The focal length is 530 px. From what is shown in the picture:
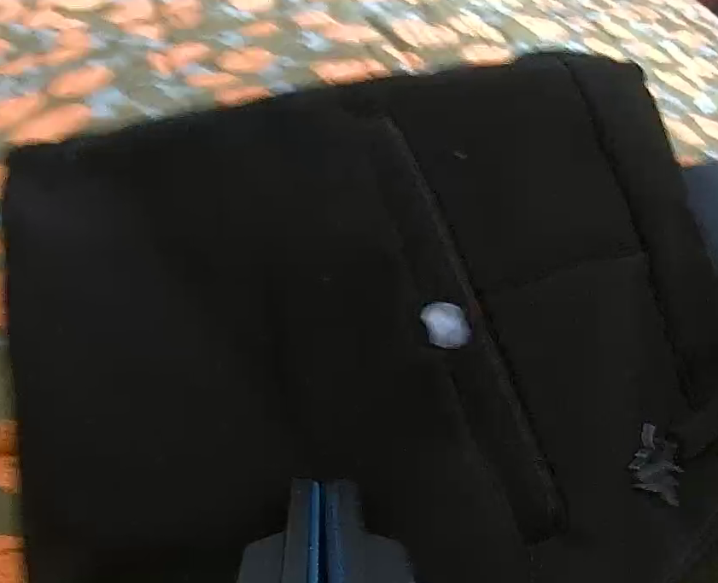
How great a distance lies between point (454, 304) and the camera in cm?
14.0

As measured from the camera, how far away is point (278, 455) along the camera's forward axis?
4.77 inches

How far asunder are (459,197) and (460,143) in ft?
0.070

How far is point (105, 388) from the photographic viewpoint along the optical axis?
12.7 cm

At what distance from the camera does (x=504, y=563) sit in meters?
0.111

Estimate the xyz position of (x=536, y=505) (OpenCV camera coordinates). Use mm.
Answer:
(46, 52, 120)

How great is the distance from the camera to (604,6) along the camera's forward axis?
49.9 centimetres

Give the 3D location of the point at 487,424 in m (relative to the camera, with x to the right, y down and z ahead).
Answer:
(0.033, 0.033, 0.128)

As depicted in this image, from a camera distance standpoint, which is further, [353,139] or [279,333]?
[353,139]

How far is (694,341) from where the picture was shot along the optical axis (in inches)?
6.15

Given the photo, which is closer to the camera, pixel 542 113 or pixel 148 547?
pixel 148 547

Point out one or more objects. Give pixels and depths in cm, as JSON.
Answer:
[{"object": "small dark emblem", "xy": [653, 472], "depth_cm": 13.1}, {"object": "white button", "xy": [446, 324], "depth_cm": 13.7}]

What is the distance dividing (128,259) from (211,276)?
27 mm

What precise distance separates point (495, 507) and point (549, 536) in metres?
0.018

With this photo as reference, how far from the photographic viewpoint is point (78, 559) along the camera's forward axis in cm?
10.4

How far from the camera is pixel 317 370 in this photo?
133mm

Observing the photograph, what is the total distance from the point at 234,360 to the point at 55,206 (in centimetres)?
8.8
